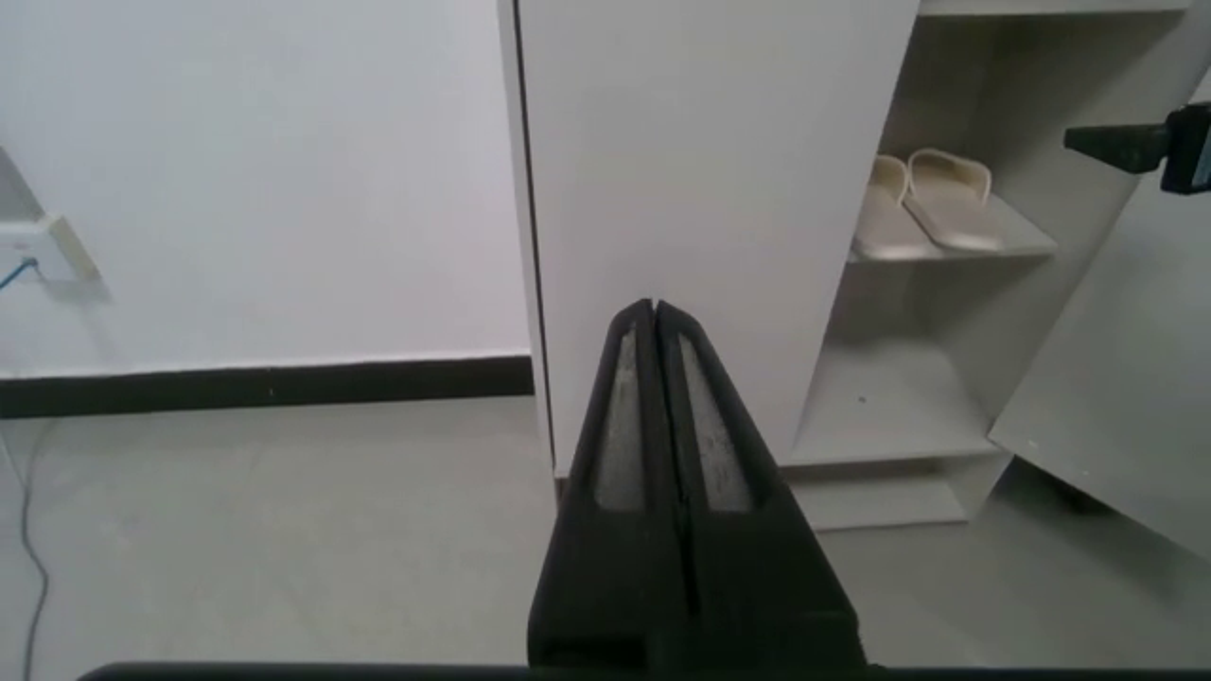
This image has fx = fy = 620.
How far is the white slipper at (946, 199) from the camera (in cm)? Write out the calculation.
Physical span ≈ 6.8 cm
Edges: (905, 199), (986, 199)
Span in the image = 986 - 905 = 81 px
Distance = focal length * physical span / span in the image = 620 * 6.8 / 81 = 52.0 cm
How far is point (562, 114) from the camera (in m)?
0.34
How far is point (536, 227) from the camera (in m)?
0.38
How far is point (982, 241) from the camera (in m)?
0.46
